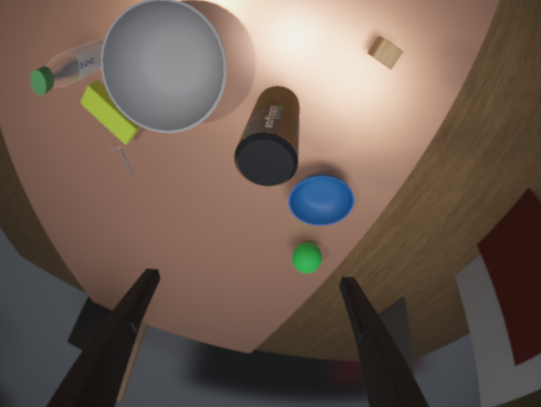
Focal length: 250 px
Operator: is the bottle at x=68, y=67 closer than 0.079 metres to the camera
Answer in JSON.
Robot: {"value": false}
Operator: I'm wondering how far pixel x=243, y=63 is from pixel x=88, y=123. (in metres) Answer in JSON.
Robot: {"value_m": 0.285}
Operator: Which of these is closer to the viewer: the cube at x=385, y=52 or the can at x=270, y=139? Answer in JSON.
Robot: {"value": "can"}
